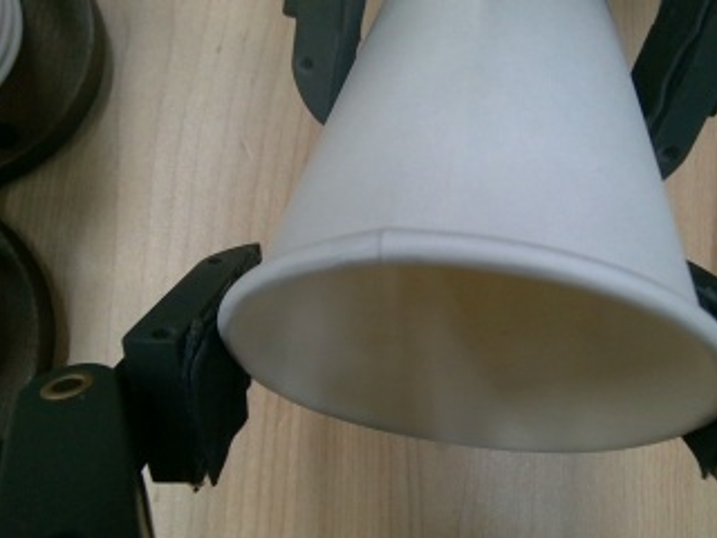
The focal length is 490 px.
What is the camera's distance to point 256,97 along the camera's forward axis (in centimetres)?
18.4

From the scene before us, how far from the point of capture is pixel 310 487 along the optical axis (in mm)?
166

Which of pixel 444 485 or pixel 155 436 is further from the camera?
pixel 444 485

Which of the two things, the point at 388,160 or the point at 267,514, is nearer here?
the point at 388,160

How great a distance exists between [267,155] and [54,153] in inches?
2.83

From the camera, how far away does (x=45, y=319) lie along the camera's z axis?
0.526ft

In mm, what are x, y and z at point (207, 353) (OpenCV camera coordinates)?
(-22, 12, 72)

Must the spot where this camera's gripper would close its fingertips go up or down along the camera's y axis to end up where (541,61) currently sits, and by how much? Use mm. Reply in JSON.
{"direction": "up", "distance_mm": 30}

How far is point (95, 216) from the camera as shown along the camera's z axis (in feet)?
0.567

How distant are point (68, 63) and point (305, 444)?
0.152 metres

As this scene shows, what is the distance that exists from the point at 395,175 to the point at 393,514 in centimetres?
14.8

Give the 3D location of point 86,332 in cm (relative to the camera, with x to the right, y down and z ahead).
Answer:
(-9.0, 2.1, 16.7)

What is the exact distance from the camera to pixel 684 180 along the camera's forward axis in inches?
7.82

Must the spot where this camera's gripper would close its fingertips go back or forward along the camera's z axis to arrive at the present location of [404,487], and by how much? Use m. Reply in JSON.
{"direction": "forward", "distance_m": 0.058}

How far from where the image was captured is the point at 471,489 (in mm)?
171

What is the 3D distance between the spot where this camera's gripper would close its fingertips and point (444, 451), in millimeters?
89

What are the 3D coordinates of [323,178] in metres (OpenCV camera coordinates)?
(-0.004, -0.012, 0.064)

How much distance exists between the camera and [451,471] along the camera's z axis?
0.171 meters

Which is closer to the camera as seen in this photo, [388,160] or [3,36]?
[388,160]

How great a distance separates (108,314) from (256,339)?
0.392 ft

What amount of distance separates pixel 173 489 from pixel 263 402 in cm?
3.9

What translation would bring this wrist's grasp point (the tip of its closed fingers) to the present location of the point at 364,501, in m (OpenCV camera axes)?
(-0.015, 0.078, 0.057)

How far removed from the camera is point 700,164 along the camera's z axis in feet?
0.659

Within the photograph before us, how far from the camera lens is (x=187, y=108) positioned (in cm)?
18.1

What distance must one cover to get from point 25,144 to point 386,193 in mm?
159
